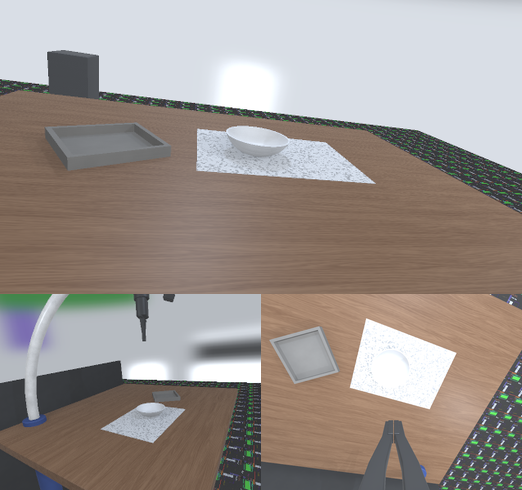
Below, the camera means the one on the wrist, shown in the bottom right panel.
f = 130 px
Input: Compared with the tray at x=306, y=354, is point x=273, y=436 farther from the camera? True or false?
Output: true
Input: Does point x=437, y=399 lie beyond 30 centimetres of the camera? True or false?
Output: true
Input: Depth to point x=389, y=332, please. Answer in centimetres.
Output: 38.2 centimetres
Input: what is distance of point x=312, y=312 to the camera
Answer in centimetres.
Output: 35.0 centimetres
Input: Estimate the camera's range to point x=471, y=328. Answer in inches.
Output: 15.6 inches
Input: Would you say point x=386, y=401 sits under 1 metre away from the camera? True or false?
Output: true
